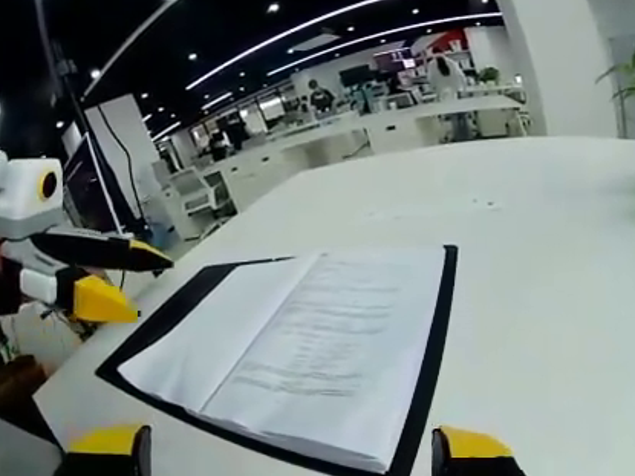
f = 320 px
Query: Determine whether the folder @ (303,340) is located at a distance greater than 0.7 metres from the camera. (Y/N)
Result: N
Query: Pixel (468,222) further away than pixel (270,35)? (Y/N)
Result: N
Query: Guess how far pixel (265,63) is from the lens.
Result: roughly 5.3 metres
